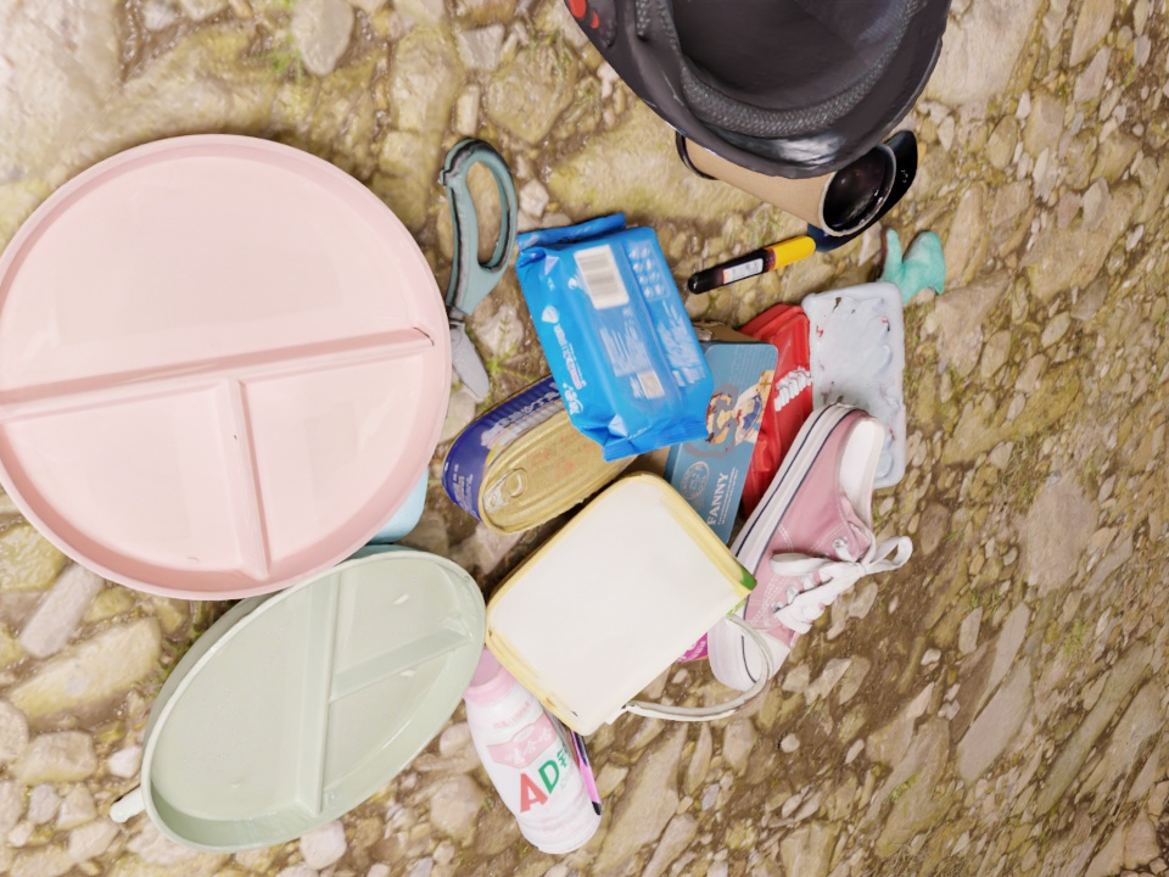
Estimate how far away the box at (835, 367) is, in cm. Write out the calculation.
Endpoints: (875, 281), (875, 489)
Physical size ≈ 17.1 cm
Size in the image = 489 - 281 = 208 px
Focal length ≈ 1120 px
Distance = focal length · physical size / size in the image = 1120 · 17.1 / 208 = 92.1 cm
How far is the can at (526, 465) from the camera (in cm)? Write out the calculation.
Endpoints: (442, 484), (633, 457)
Physical size ≈ 12.8 cm
Size in the image = √((633 - 442)² + (484 - 457)²) = 193 px
Distance = focal length · physical size / size in the image = 1120 · 12.8 / 193 = 74.3 cm
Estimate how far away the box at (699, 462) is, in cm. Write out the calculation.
Endpoints: (771, 343), (702, 518)
Physical size ≈ 13.9 cm
Size in the image = √((771 - 702)² + (518 - 343)²) = 188 px
Distance = focal length · physical size / size in the image = 1120 · 13.9 / 188 = 82.8 cm
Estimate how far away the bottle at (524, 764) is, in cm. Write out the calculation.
Endpoints: (478, 662), (587, 843)
Physical size ≈ 15.7 cm
Size in the image = √((587 - 478)² + (843 - 662)²) = 211 px
Distance = focal length · physical size / size in the image = 1120 · 15.7 / 211 = 83.3 cm
